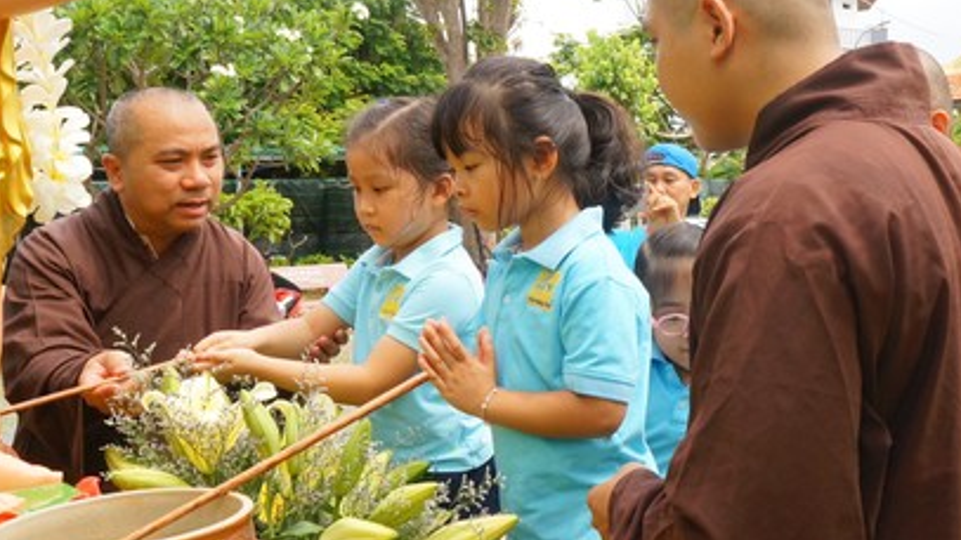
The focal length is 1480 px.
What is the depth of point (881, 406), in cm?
209.6
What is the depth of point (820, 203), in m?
2.045
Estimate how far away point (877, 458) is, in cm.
208.1
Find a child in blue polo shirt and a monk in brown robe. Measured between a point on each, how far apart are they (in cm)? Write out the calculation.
Child in blue polo shirt: at (383, 305), depth ≈ 338.9 cm
Monk in brown robe: at (123, 281), depth ≈ 326.5 cm
Gap in the image plane ≈ 55.0 cm
Depth gap = 338.9 − 326.5 = 12.4 cm
Straight-line distance = √(gap in the image plane² + depth gap²) = √(55.0² + 12.4²) = 56.4 cm
